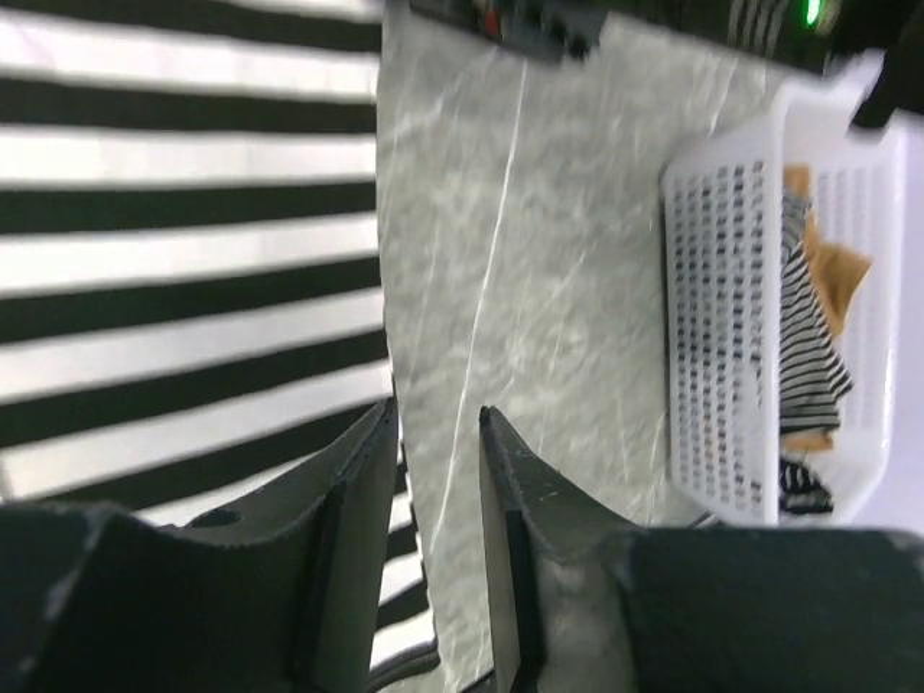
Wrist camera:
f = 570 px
Compared with the jaws, the striped cloth located at [194, 342] is off to the left.
In the pointing direction, the distance still to close between the jaws and the striped cloth located at [194, 342] is 7.5 cm.
